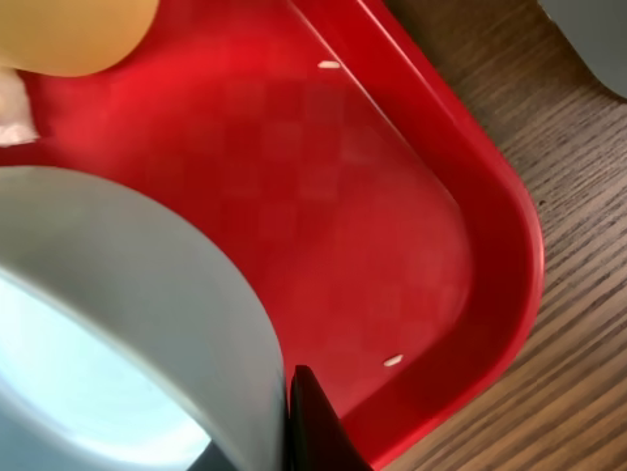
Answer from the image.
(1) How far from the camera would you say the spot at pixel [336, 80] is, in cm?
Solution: I'd say 13.2 centimeters.
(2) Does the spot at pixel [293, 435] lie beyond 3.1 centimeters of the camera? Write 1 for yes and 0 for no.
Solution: 1
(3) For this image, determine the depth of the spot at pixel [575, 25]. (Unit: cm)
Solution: Roughly 12.7 centimeters.
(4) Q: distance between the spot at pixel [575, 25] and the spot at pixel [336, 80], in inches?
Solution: 2.8 inches or so.
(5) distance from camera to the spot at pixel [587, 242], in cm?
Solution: Its depth is about 14.6 centimeters.
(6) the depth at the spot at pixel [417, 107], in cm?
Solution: I'd estimate 12.5 centimeters.
